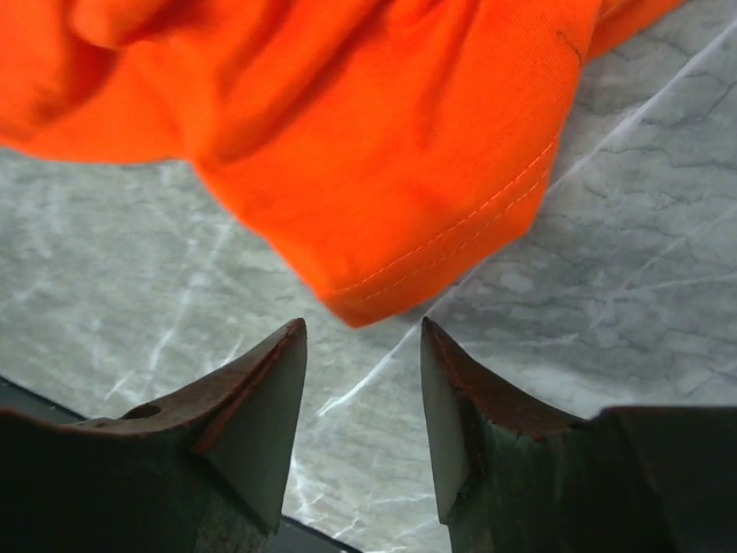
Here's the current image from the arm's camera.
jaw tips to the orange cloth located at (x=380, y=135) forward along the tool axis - 2 centimetres.
